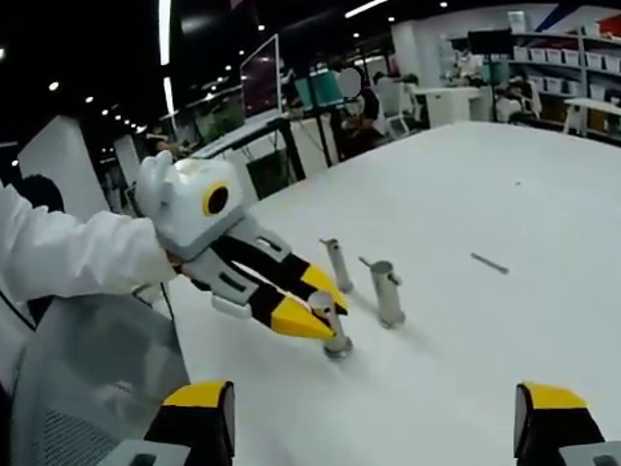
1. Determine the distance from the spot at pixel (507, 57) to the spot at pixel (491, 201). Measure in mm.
5557 millimeters
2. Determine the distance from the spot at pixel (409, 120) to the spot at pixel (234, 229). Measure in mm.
3611 millimeters
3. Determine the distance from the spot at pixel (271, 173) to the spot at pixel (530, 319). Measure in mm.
2240 millimeters
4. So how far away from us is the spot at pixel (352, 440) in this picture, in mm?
163 millimeters
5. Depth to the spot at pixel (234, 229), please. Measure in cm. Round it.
25 centimeters
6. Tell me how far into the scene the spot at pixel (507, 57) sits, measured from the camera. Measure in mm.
3527 millimeters
